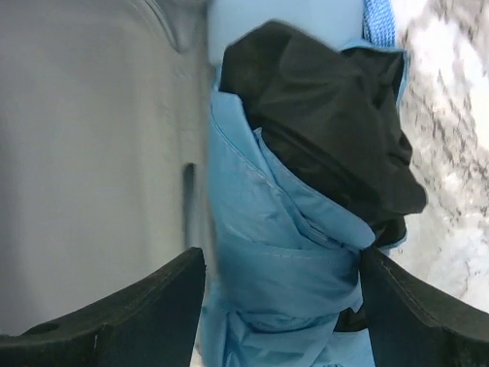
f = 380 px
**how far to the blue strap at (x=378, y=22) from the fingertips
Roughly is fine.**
Roughly 9 centimeters

